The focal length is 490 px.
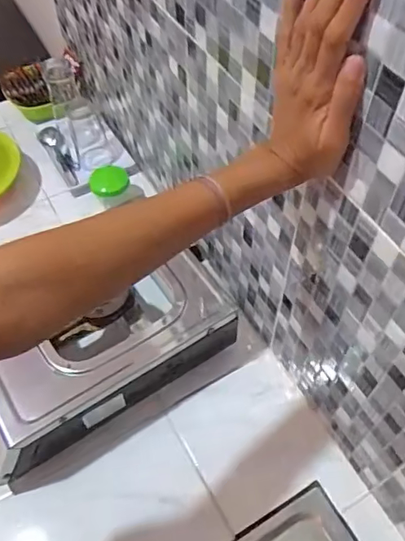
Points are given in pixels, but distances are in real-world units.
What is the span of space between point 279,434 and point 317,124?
468 mm

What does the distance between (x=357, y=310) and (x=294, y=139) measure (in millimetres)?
189

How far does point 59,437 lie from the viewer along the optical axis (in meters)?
0.650

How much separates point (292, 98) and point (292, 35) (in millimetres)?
48

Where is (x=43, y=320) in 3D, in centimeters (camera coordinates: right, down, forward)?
(-10.6, 3.4, 33.7)

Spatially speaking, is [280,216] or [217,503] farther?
[217,503]

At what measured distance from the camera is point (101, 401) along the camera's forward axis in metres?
0.637

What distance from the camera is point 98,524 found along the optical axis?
25.28 inches

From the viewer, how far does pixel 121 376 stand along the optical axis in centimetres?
64.3

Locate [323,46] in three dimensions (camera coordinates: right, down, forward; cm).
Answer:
(8.9, -16.3, 35.6)

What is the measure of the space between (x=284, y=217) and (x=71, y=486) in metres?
0.455

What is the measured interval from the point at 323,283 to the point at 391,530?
35.6 centimetres

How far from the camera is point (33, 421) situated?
23.95 inches

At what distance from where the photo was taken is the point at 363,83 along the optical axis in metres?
0.356

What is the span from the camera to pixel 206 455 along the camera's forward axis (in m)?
0.685

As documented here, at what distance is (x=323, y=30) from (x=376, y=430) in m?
0.437

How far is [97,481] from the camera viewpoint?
0.670 metres

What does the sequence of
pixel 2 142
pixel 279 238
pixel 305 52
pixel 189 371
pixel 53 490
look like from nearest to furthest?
pixel 305 52 → pixel 279 238 → pixel 53 490 → pixel 189 371 → pixel 2 142

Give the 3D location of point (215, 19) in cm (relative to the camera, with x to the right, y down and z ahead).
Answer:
(1.4, -26.1, 51.6)

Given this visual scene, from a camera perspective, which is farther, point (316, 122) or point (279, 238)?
point (279, 238)

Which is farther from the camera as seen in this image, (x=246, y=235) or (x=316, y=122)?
(x=246, y=235)

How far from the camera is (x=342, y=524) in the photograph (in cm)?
63.2

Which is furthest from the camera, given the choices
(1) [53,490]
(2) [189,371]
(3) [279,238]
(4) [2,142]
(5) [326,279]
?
(4) [2,142]
